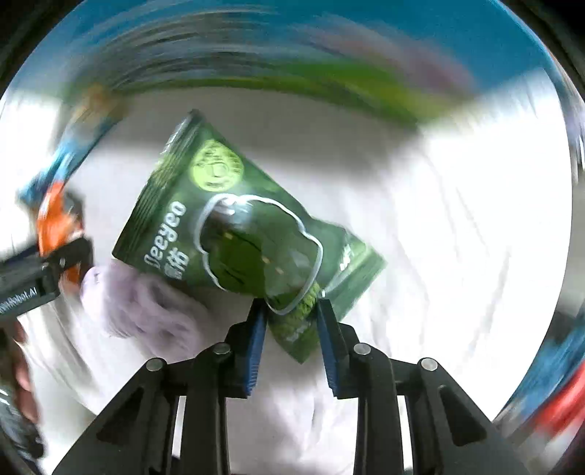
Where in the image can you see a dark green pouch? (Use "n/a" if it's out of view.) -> (234, 234)
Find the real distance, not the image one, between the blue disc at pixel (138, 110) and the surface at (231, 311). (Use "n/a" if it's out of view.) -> n/a
